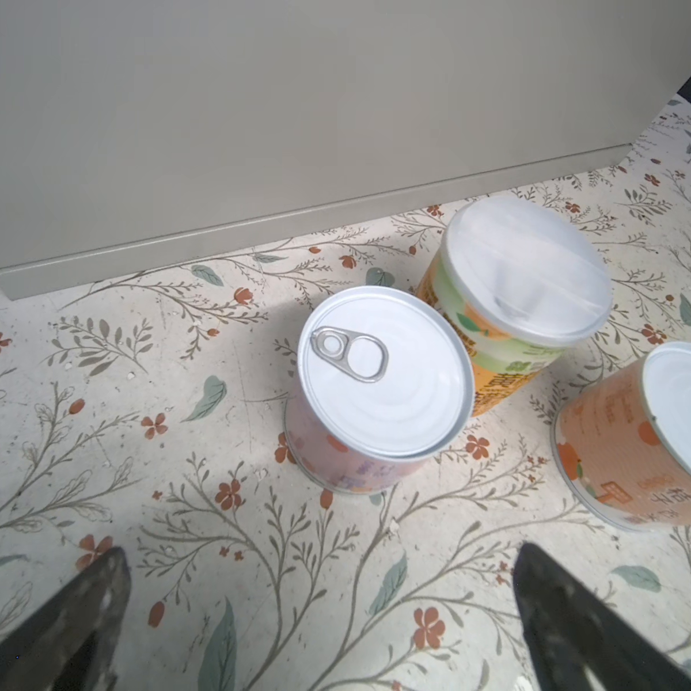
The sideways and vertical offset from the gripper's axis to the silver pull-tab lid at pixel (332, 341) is 0.7 cm right and 1.6 cm up.
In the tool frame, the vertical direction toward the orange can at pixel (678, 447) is down.
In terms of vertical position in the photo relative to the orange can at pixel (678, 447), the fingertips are further down.
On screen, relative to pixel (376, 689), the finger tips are higher.
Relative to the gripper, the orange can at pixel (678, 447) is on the right.
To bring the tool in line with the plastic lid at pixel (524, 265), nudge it right.
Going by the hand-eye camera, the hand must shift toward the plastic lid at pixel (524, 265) up.
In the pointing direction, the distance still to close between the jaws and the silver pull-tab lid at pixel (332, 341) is 8.5 cm.
